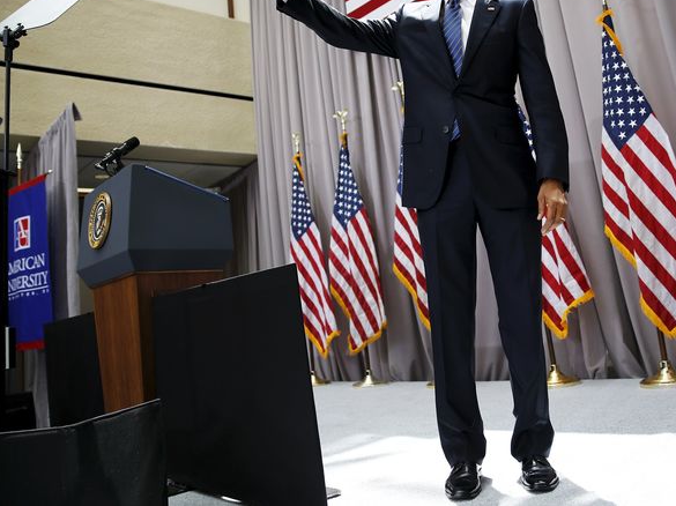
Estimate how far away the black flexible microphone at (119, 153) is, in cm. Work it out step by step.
Edges: (102, 172), (138, 138)
Physical span parallel to the image plane ~ 13.9 cm
Apparent span = sqrt((138 - 102)**2 + (172 - 138)**2) = 50 px
Focal length ~ 590 px
Depth = focal length * physical span / apparent span = 590 * 13.9 / 50 = 164.0 cm
